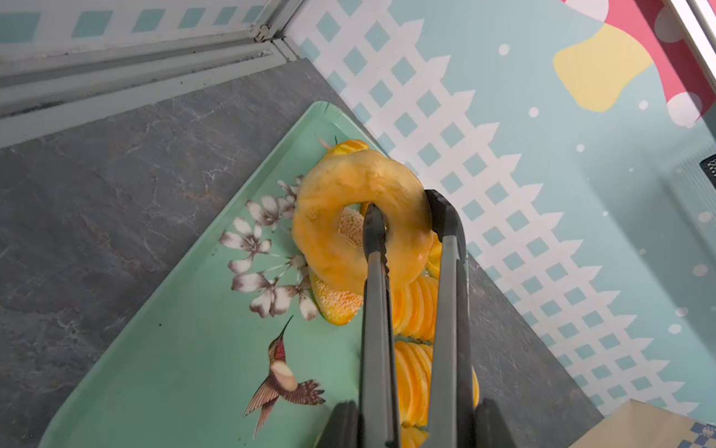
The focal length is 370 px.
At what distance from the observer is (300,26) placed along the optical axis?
0.586 meters

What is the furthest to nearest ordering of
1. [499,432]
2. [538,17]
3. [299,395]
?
[538,17] > [299,395] > [499,432]

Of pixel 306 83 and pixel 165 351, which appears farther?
pixel 306 83

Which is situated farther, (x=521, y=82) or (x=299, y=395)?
(x=521, y=82)

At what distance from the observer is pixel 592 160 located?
520 mm

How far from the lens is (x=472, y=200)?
0.615 metres

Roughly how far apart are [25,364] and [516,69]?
22.09 inches

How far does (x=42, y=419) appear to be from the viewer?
0.670ft

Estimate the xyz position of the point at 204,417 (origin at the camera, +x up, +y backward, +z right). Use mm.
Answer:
(-109, -244, -90)

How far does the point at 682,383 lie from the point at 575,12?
0.671 metres

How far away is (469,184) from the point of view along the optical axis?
0.605 meters

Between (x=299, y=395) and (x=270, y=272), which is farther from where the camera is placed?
(x=270, y=272)

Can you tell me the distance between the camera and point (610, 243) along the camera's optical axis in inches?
22.21

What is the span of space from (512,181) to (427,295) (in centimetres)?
29.7

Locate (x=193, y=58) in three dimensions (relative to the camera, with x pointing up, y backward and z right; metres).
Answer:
(0.170, -0.430, -0.175)

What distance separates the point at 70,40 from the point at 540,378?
699 millimetres

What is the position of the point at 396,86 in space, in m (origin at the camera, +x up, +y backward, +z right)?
(0.204, -0.575, 0.065)

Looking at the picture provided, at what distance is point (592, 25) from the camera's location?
447mm

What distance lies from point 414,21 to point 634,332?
0.637 meters

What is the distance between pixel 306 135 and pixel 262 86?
0.073 meters

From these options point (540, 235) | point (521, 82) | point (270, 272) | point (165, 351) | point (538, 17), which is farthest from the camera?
point (540, 235)

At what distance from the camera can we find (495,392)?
1.531 feet

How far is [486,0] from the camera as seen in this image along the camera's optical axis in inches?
18.89
